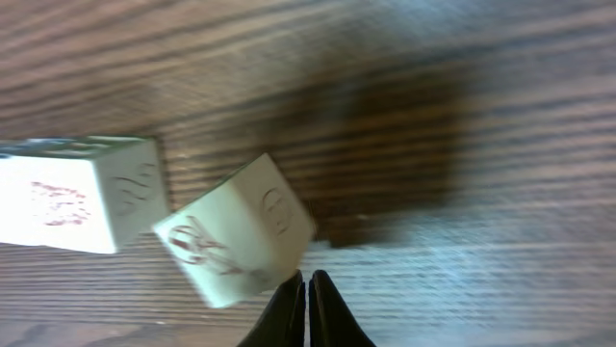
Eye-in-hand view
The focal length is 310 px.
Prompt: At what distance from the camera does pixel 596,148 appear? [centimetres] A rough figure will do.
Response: 8 centimeters

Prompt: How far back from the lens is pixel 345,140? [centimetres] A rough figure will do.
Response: 10 centimeters

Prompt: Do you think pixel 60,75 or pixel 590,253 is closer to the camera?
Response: pixel 590,253

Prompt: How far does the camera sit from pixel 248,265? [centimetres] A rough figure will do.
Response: 8 centimeters

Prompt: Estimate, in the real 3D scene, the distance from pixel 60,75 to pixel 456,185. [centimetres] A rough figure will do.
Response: 14 centimeters

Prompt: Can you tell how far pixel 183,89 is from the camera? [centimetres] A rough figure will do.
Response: 10 centimeters

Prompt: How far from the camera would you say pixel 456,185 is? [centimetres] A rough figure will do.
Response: 9 centimeters

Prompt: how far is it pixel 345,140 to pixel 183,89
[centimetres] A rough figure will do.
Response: 6 centimeters

